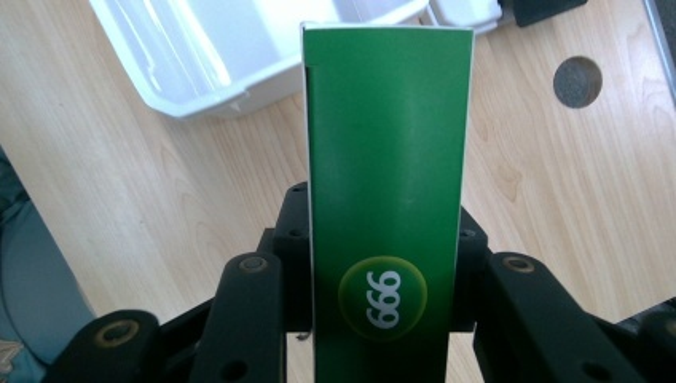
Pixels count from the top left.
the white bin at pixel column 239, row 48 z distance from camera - 12.0 inches
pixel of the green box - column 386, row 184
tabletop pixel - column 144, row 192
